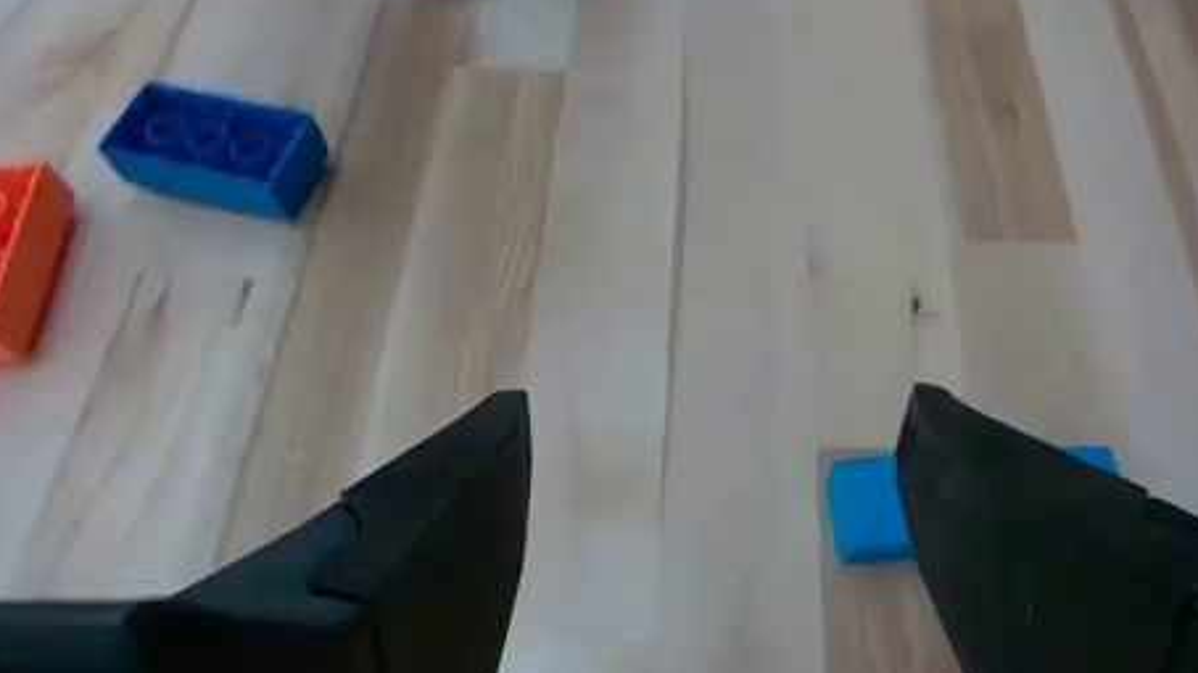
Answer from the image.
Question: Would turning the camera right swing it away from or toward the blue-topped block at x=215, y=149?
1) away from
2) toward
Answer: 1

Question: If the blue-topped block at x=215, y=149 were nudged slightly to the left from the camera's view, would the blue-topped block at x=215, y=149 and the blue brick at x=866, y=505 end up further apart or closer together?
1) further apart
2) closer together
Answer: 1

